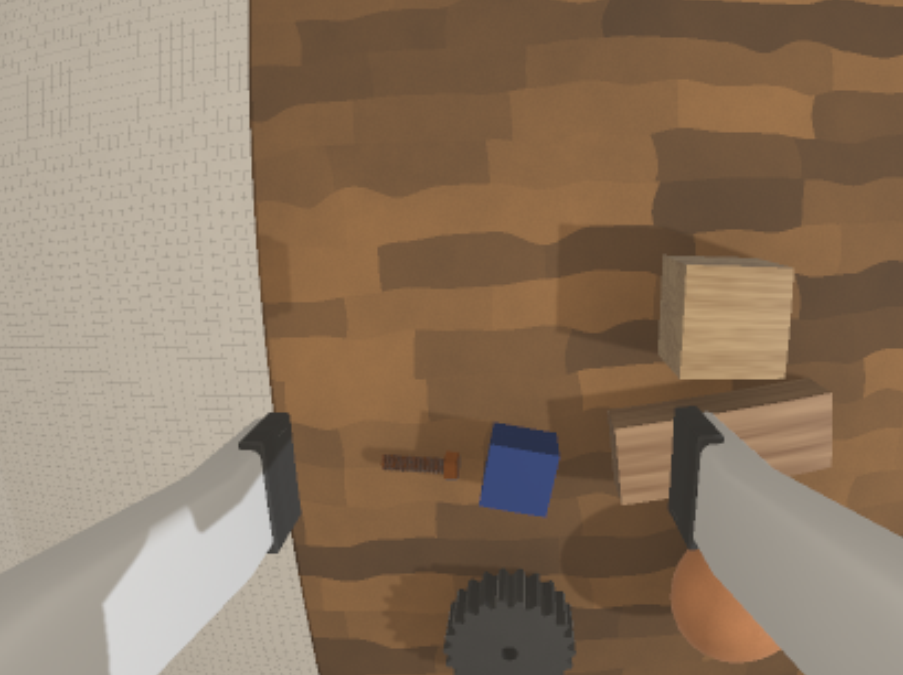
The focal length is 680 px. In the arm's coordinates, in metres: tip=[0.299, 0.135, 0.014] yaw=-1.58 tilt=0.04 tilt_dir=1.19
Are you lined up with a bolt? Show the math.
Bolt: at (425, 464)
Going straight down, the gripper lands at: (498, 355)
Offset right in the picture ≈ -0.026 m
Offset up in the picture ≈ -0.037 m
Picture right, in the arm's axes = (cos(yaw), sin(yaw)) = (cos(-1.58), sin(-1.58)) = (-0.009, -1.000)
Picture up, in the arm's axes = (-sin(yaw), cos(yaw)) = (1.000, -0.009)
Move = offset right * picture right + offset up * picture up = -0.026 * (-0.009, -1.000) + (-0.037) * (1.000, -0.009) = (-0.037, 0.026) m
Target = tip + move = (0.299, 0.135) + (-0.037, 0.026) = (0.262, 0.161) m
Distance to move = sqrt((-0.037)^2 + 0.026^2) = 0.045 m
Lined up (within 0.02 m)? 0.045 >= 0.02, so no
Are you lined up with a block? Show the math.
Block: at (519, 470)
Going straight down, the gripper lands at: (498, 355)
Offset right in the picture ≈ 0.006 m
Offset up in the picture ≈ -0.033 m
Picture right, in the arm's axes = (cos(yaw), sin(yaw)) = (cos(-1.58), sin(-1.58)) = (-0.009, -1.000)
Picture up, in the arm's axes = (-sin(yaw), cos(yaw)) = (1.000, -0.009)
Move = offset right * picture right + offset up * picture up = 0.006 * (-0.009, -1.000) + (-0.033) * (1.000, -0.009) = (-0.033, -0.006) m
Target = tip + move = (0.299, 0.135) + (-0.033, -0.006) = (0.266, 0.129) m
Distance to move = sqrt((-0.033)^2 + (-0.006)^2) = 0.034 m
Lined up (within 0.02 m)? 0.034 >= 0.02, so no
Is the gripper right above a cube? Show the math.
Cube: at (725, 318)
Going straight down, the gripper lands at: (498, 355)
Offset right in the picture ≈ 0.066 m
Offset up in the picture ≈ 0.017 m
Picture right, in the arm's axes = (cos(yaw), sin(yaw)) = (cos(-1.58), sin(-1.58)) = (-0.009, -1.000)
Picture up, in the arm's axes = (-sin(yaw), cos(yaw)) = (1.000, -0.009)
Move = offset right * picture right + offset up * picture up = 0.066 * (-0.009, -1.000) + 0.017 * (1.000, -0.009) = (0.016, -0.066) m
Target = tip + move = (0.299, 0.135) + (0.016, -0.066) = (0.315, 0.069) m
Distance to move = sqrt(0.016^2 + (-0.066)^2) = 0.068 m
Lined up (within 0.02 m)? 0.068 >= 0.02, so no
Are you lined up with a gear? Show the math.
Gear: at (511, 634)
Going straight down, the gripper lands at: (498, 355)
Offset right in the picture ≈ 0.004 m
Offset up in the picture ≈ -0.096 m
Picture right, in the arm's axes = (cos(yaw), sin(yaw)) = (cos(-1.58), sin(-1.58)) = (-0.009, -1.000)
Picture up, in the arm's axes = (-sin(yaw), cos(yaw)) = (1.000, -0.009)
Move = offset right * picture right + offset up * picture up = 0.004 * (-0.009, -1.000) + (-0.096) * (1.000, -0.009) = (-0.096, -0.003) m
Target = tip + move = (0.299, 0.135) + (-0.096, -0.003) = (0.203, 0.132) m
Distance to move = sqrt((-0.096)^2 + (-0.003)^2) = 0.096 m
Lined up (within 0.02 m)? 0.096 >= 0.02, so no
